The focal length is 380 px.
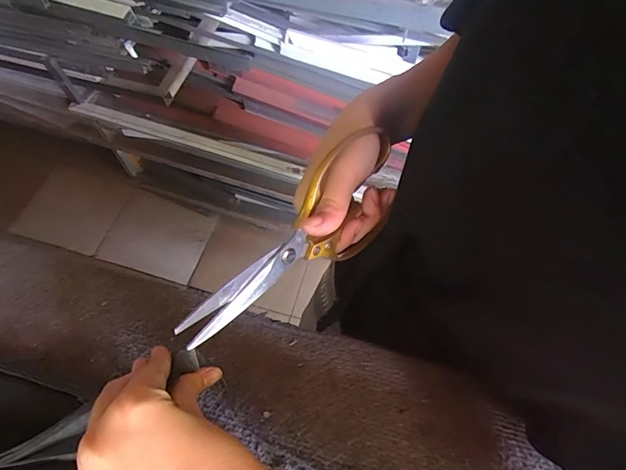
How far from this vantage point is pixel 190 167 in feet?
4.154

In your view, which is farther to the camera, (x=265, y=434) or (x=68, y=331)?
(x=68, y=331)

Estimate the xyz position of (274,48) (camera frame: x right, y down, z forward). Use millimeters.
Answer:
(-107, -511, 1056)

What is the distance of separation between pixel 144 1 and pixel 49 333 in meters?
0.906

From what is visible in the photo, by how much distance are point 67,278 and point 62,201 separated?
1.369m

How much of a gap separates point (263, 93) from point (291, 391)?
0.886 m

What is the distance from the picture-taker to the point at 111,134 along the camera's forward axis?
126.3cm

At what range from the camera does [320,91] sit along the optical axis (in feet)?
3.285

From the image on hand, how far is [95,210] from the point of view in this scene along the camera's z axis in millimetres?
1537

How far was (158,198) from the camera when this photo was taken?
1.573m

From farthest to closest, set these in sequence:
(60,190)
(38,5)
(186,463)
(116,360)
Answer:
(60,190) > (38,5) > (116,360) > (186,463)

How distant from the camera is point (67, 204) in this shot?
1.492 metres

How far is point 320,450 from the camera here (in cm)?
29.2

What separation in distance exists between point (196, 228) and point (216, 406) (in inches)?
52.82

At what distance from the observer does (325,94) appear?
100.2 cm

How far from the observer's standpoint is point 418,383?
1.041ft

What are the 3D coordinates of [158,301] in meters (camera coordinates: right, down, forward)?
(-0.142, 0.060, 0.349)

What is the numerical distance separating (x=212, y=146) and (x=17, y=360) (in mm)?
843

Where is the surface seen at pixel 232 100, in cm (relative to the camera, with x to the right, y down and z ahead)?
(-22.1, -36.7, 104.6)

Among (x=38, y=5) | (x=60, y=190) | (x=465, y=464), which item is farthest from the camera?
(x=60, y=190)

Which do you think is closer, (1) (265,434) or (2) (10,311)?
(1) (265,434)

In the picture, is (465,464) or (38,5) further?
(38,5)

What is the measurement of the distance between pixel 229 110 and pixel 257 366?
879mm
